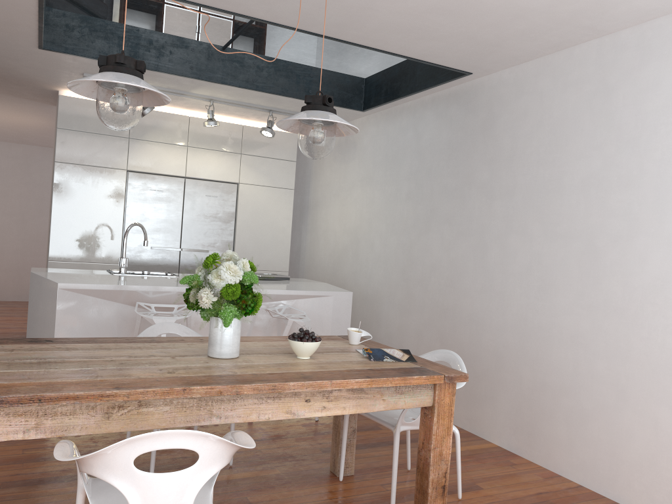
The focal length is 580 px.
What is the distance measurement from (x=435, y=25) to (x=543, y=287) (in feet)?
5.48

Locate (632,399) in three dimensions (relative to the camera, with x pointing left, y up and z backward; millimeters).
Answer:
(-1520, -754, -2979)

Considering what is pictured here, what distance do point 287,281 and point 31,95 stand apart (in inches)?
128

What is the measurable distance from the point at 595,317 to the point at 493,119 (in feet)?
5.09

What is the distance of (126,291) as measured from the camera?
3870 millimetres

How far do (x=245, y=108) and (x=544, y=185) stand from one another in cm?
303

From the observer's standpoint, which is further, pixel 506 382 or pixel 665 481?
pixel 506 382

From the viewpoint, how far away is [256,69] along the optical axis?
16.2 ft

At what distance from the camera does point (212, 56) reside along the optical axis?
476 cm

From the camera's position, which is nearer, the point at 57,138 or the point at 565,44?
the point at 565,44

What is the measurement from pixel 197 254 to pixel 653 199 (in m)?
4.31

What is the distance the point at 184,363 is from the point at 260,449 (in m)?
1.40

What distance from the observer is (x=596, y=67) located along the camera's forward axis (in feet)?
10.8

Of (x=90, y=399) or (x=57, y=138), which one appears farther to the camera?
(x=57, y=138)

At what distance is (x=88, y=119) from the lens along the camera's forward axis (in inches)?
215

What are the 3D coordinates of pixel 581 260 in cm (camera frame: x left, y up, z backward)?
(-139, -5, -331)

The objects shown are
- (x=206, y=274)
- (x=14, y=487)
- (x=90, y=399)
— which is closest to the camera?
(x=90, y=399)

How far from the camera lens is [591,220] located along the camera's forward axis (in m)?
3.26

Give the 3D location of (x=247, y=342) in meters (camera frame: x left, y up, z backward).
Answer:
(0.42, -0.44, -2.79)

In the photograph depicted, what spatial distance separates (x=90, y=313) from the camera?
3.80m

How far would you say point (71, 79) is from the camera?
504 cm

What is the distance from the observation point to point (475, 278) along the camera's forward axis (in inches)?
161

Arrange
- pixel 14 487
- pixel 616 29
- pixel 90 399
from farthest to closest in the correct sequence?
pixel 616 29 → pixel 14 487 → pixel 90 399
